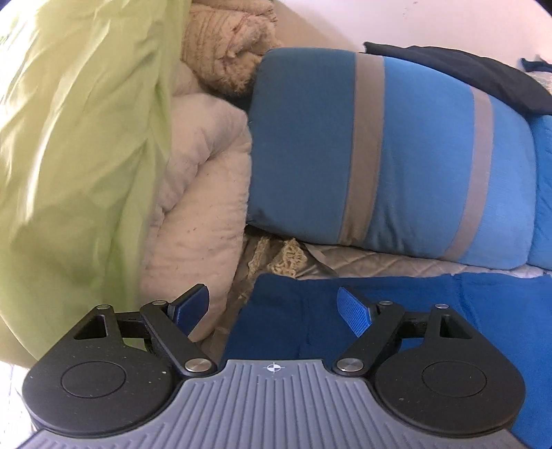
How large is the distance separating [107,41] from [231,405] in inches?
6.30

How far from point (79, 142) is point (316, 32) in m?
0.686

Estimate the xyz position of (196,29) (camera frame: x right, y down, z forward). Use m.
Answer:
(-0.102, -0.265, 0.251)

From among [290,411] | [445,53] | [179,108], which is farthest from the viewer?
[445,53]

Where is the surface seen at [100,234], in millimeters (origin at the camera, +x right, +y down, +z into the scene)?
(-87, 3, 107)

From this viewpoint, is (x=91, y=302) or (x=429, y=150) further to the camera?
(x=429, y=150)

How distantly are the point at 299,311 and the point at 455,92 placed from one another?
361 mm

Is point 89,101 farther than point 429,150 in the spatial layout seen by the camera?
No

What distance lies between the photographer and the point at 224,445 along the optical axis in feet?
0.114

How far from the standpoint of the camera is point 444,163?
0.906 feet

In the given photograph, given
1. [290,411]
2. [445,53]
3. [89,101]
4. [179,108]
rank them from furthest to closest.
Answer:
[445,53] > [179,108] > [89,101] > [290,411]

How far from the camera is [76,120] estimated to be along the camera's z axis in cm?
8.3

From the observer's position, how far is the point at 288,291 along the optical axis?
0.268 metres

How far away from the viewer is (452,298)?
0.749ft

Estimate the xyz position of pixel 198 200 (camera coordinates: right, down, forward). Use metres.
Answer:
(-0.079, -0.029, 0.259)

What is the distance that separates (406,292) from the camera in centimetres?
24.4

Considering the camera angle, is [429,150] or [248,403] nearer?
[248,403]

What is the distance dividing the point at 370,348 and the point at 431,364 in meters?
0.019

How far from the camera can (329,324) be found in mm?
230

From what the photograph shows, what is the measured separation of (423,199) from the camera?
0.299 m

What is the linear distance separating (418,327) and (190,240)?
22.1 cm

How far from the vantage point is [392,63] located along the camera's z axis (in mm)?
268

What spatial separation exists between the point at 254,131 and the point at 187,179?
138 mm
